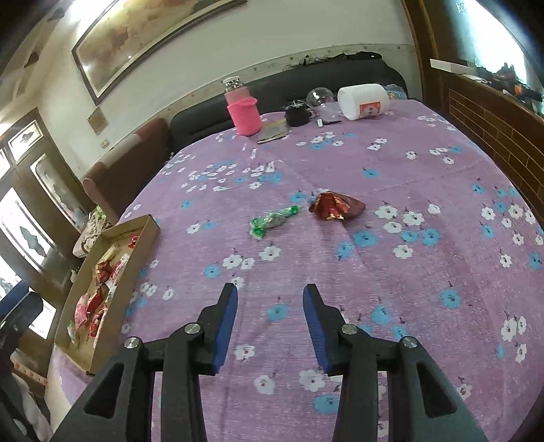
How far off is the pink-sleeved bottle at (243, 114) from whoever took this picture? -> 20.1 inches
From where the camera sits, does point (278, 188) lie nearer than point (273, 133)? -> yes
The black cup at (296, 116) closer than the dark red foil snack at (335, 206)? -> no
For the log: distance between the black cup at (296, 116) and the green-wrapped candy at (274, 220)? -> 14.7 inches
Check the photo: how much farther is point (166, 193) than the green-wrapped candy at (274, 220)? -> 8.8 inches
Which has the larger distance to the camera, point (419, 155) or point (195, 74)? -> point (195, 74)
